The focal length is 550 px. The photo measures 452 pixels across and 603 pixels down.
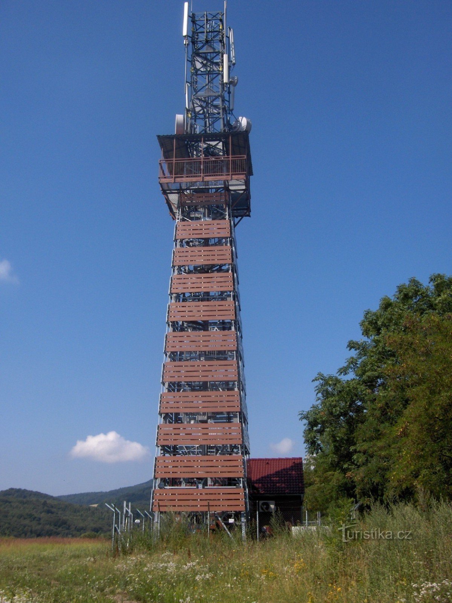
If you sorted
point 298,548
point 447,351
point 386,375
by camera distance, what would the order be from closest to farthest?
point 298,548
point 447,351
point 386,375

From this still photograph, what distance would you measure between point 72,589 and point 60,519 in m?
56.0

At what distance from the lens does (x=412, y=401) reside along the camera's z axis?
56.6ft

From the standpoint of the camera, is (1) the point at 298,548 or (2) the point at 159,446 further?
(2) the point at 159,446

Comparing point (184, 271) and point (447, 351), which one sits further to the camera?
point (184, 271)

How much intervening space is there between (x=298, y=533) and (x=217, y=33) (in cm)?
3476

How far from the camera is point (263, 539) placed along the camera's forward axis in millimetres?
20312

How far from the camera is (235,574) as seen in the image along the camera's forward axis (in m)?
12.3

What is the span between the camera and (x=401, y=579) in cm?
934

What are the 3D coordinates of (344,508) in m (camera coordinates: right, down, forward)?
(2.58, 4.51, 12.06)

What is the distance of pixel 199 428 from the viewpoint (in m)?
28.7

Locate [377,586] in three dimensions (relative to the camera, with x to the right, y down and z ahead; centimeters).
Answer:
(253, 475, 923)

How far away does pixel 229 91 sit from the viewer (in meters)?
37.8

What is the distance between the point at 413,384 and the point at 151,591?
10506 millimetres

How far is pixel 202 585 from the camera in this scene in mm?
11656

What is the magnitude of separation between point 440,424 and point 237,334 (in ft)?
54.5

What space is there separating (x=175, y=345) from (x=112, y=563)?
1578cm

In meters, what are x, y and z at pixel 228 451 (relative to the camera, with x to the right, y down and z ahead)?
(0.13, 7.81, 28.81)

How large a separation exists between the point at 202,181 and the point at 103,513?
56.7 m

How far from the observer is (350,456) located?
26906mm

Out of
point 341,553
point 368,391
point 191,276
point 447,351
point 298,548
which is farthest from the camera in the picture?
point 191,276

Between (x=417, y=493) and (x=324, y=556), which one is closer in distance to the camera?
(x=324, y=556)

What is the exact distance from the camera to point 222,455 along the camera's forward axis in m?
28.4
